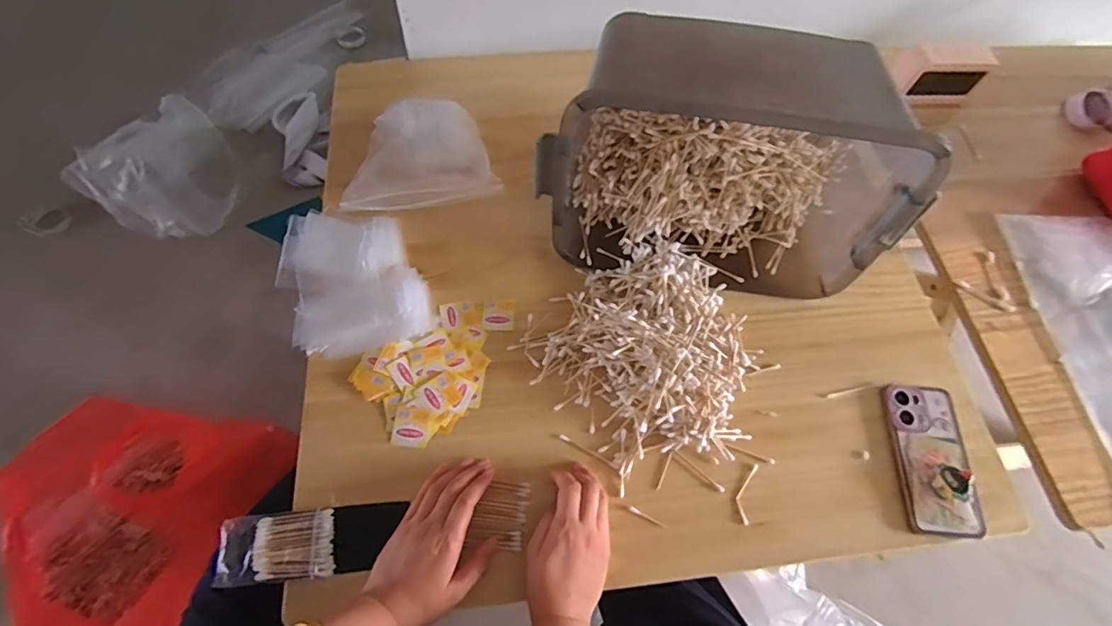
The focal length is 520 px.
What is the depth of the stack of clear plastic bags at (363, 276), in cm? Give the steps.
Endpoints: (275, 284), (426, 284)
Physical size ~ 18.7 cm
Apparent size = 426 - 275 = 151 px
Distance from the camera = focal length * physical size / apparent size = 520 * 18.7 / 151 = 64.4 cm
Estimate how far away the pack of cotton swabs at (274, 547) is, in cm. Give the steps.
Endpoints: (217, 554), (333, 544)
Physical size ~ 11.8 cm
Apparent size = sqrt((333 - 217)**2 + (554 - 544)**2) = 116 px
Distance from the camera = focal length * physical size / apparent size = 520 * 11.8 / 116 = 52.9 cm
